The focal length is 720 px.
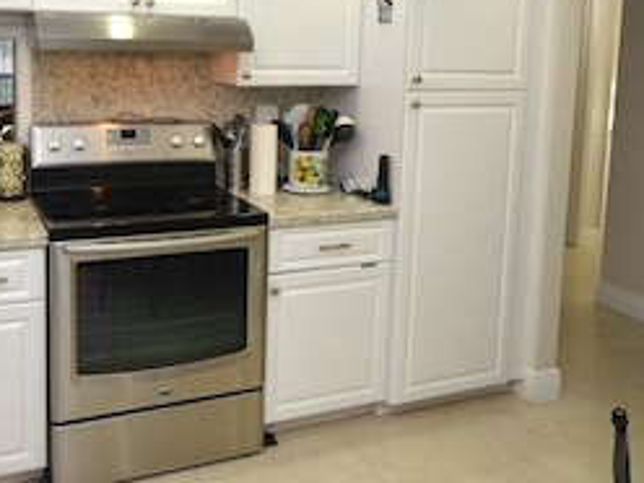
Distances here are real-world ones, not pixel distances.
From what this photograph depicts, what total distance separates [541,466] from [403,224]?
1.00 m

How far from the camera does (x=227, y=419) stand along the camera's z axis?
275cm

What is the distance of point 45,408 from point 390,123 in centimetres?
164

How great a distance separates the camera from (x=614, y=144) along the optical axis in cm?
449

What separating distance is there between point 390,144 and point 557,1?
0.93 meters

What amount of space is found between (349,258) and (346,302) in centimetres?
18

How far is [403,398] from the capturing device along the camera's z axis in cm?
318

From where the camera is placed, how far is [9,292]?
2266mm

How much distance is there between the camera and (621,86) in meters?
4.39

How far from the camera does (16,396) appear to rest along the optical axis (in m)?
2.37

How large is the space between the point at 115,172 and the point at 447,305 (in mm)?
1469

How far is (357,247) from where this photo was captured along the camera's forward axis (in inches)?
114

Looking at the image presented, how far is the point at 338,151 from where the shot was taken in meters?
3.24

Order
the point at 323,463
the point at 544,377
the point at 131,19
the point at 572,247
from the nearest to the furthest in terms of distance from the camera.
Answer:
the point at 131,19
the point at 323,463
the point at 544,377
the point at 572,247

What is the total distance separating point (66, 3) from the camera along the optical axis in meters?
2.38

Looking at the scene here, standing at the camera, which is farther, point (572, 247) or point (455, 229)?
point (572, 247)

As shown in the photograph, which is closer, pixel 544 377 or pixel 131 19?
pixel 131 19

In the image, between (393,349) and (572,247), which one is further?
(572,247)

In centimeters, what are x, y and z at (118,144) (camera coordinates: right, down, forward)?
(-79, -38, 271)

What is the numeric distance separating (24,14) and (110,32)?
51cm

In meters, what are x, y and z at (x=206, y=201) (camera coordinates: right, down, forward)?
(-0.46, -0.16, 2.80)

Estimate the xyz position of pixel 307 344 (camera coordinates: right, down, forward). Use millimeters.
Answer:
(-71, 375, 2900)

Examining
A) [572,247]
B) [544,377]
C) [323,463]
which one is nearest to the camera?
[323,463]
